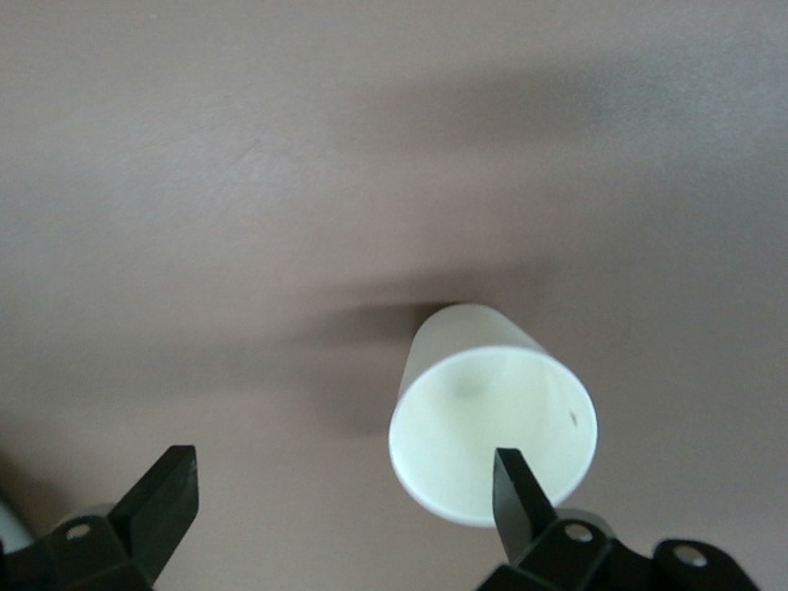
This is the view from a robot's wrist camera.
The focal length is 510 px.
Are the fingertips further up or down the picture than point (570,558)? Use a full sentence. In the picture, the fingertips appear further up.
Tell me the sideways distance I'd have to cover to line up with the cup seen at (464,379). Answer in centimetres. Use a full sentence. Taken left-right from the claw, the cup seen at (464,379) is located 5.7 cm right.
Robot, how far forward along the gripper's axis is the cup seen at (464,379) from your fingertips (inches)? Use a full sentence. The remaining forward travel before the fingers are even with the cup seen at (464,379) is 4.1 in.
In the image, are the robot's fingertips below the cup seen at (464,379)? Yes.
